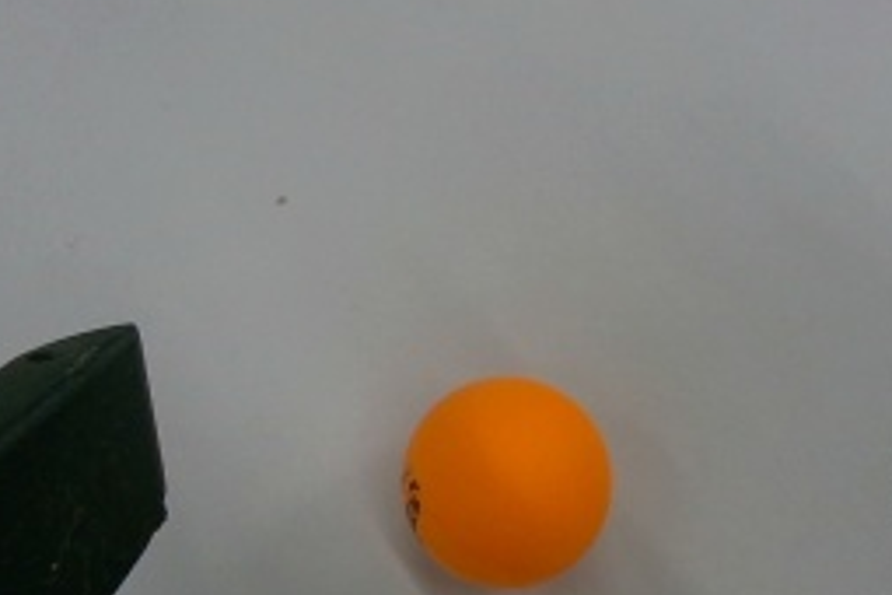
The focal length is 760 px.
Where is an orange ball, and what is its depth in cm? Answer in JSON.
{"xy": [508, 477], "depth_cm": 13.1}
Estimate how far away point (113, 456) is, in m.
0.08
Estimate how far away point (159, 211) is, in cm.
18.4
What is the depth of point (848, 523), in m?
0.17
